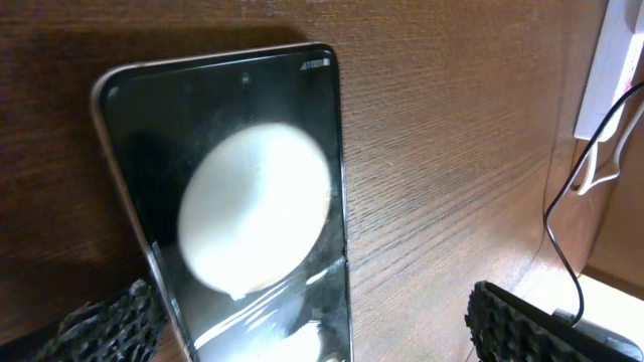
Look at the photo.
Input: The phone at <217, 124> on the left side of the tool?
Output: Yes.
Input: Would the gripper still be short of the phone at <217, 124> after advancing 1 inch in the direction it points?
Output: No.
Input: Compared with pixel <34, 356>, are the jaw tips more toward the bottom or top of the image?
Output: Top.
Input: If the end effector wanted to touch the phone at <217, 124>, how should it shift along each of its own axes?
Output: 2.7 cm to the left, then 4.8 cm up, then 1.3 cm forward.
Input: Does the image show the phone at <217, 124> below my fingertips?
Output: No.
